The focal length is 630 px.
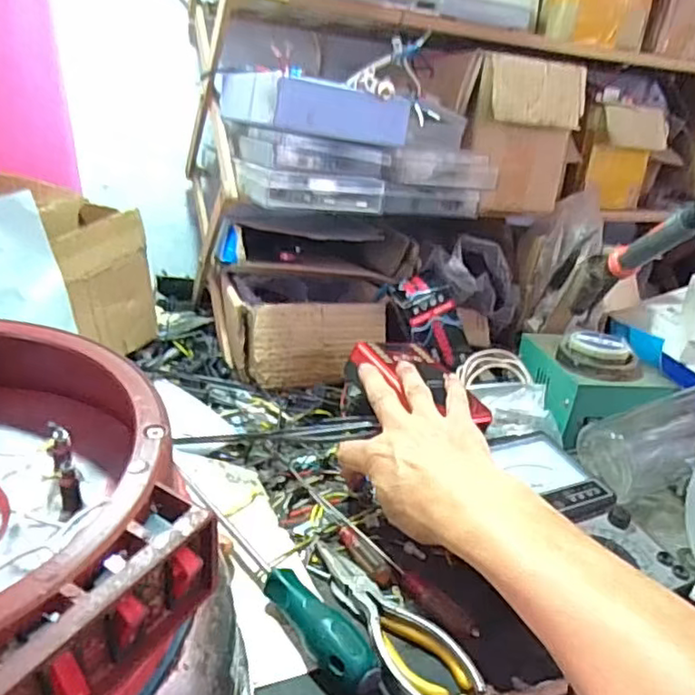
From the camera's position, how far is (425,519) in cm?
38.9

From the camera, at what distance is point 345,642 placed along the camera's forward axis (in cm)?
36.2

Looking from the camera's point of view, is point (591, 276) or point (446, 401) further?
point (591, 276)

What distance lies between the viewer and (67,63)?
2.459 feet

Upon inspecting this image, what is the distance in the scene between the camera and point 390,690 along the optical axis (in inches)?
14.26

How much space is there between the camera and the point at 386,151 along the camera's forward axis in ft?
1.920

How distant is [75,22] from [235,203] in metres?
0.342

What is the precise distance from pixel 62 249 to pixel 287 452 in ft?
0.873

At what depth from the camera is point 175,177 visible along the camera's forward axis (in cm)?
87.1

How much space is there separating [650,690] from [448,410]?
9.86 inches

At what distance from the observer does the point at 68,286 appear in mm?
564

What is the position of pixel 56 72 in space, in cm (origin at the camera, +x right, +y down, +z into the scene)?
(-35.1, -33.2, 75.8)

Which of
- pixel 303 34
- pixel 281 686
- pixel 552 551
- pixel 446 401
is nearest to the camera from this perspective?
pixel 552 551

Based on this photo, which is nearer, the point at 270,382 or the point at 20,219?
the point at 20,219

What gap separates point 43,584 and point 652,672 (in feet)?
0.768

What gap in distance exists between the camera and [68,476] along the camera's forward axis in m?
0.271

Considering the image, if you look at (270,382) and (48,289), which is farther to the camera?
(270,382)

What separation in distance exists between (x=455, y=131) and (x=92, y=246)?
1.232 ft

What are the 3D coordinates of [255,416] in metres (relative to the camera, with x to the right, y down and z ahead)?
(-0.088, 0.066, 0.601)

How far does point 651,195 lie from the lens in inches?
35.67

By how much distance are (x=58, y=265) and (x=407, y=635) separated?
0.410 m

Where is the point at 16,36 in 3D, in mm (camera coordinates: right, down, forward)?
(-384, -361, 730)

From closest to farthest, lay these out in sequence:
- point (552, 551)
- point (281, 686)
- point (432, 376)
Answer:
point (552, 551) → point (281, 686) → point (432, 376)
